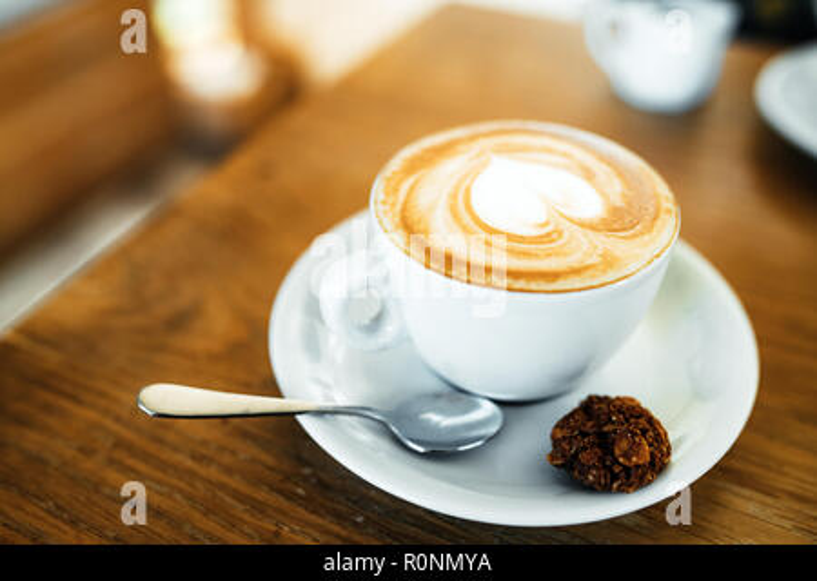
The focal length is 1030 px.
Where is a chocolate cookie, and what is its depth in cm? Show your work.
Position in the image: (610, 443)
Opposite edges: (551, 436), (670, 451)
Size in the image = √((670 - 551)² + (451 - 436)²) = 120 px
Real size ≈ 3.6 cm
Distance from the camera = focal length × real size / size in the image = 1030 × 3.6 / 120 = 30.9 cm
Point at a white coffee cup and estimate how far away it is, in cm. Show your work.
Position in the image: (482, 320)
Opposite edges: (318, 295), (623, 338)
Size in the image = √((623 - 318)² + (338 - 295)²) = 308 px
Real size ≈ 9.8 cm
Distance from the camera = focal length × real size / size in the image = 1030 × 9.8 / 308 = 32.8 cm
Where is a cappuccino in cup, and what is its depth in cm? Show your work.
Position in the image: (511, 251)
Opposite edges: (322, 298), (678, 215)
Size in the image = √((678 - 322)² + (298 - 215)²) = 366 px
Real size ≈ 11.8 cm
Distance from the camera = focal length × real size / size in the image = 1030 × 11.8 / 366 = 33.2 cm
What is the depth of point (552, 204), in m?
0.346
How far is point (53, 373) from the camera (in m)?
0.365
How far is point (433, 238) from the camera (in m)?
0.327
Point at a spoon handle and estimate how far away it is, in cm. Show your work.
Position in the image: (216, 403)
Opposite edges: (137, 400), (342, 411)
Size in the image = √((342 - 137)² + (411 - 400)²) = 205 px
Real size ≈ 6.3 cm
Distance from the camera = focal length × real size / size in the image = 1030 × 6.3 / 205 = 31.7 cm
